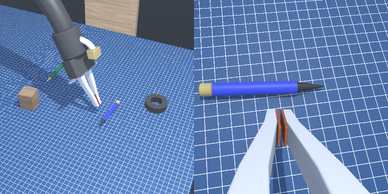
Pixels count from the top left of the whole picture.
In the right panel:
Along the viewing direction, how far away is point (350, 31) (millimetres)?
207 mm
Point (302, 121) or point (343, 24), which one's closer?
point (302, 121)
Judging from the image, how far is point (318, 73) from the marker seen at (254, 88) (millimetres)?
65 mm
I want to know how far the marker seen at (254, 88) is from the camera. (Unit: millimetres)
160 mm
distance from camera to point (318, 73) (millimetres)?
188 mm
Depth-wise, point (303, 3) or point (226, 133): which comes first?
point (226, 133)
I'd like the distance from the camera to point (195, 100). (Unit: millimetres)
159 mm
